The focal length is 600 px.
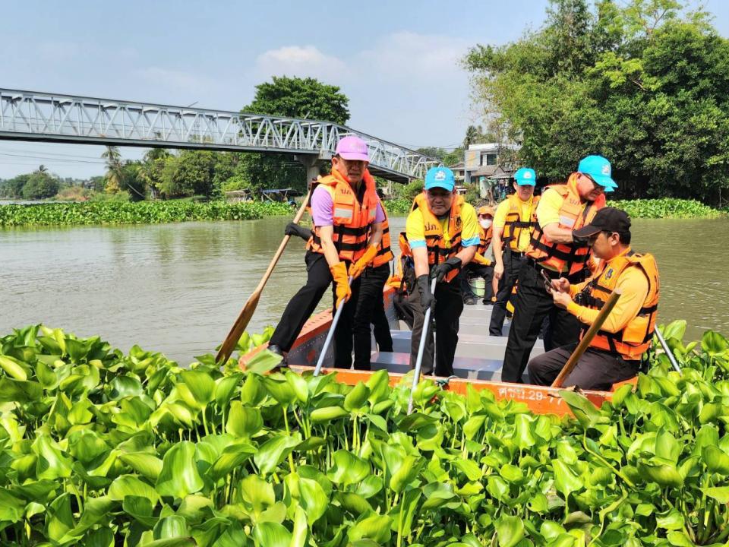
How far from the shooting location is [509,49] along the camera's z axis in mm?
39066

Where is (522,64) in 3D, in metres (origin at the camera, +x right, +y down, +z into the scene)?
(10.02, -13.24, 37.13)

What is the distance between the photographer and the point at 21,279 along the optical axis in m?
11.8

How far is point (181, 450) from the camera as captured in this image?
6.07 feet

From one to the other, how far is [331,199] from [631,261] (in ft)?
6.41

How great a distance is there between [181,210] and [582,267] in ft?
111

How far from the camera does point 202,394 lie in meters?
2.32

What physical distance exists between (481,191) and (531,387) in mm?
54418

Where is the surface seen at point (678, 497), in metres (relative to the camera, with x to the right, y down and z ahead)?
(1.08, 0.77, 1.98)

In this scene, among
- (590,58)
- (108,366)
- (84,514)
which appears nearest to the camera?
(84,514)

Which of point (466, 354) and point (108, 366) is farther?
point (466, 354)

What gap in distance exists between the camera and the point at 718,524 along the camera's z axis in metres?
1.97

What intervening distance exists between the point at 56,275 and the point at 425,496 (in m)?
12.3

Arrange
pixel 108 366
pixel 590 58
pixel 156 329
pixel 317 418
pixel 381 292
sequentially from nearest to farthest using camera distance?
pixel 317 418, pixel 108 366, pixel 381 292, pixel 156 329, pixel 590 58

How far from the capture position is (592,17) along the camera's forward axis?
34398 mm

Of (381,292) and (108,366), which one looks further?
(381,292)

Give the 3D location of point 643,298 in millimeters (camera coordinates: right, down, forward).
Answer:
(1465, 130, 3032)

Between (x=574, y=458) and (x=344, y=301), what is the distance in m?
2.06

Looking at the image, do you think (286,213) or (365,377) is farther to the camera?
(286,213)

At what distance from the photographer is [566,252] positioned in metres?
3.90

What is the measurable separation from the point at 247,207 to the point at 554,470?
3566 cm

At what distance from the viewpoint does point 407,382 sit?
318 cm

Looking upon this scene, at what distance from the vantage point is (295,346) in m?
4.31
